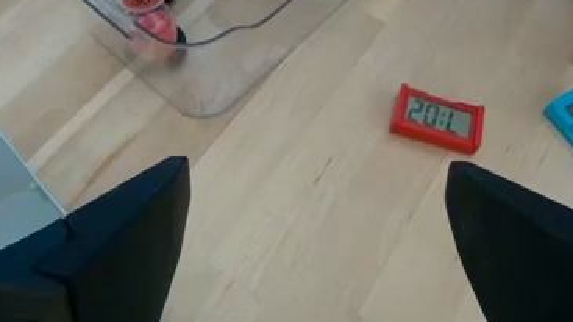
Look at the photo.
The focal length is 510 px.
Input: If the red clock were pushed sideways toward the image's nearest edge, would it go left or right?
a: left
b: right
Output: b
Input: Someone sees this photo directly on a screen. Which half, left or right, should they look at to find the red clock?
a: left
b: right
Output: b
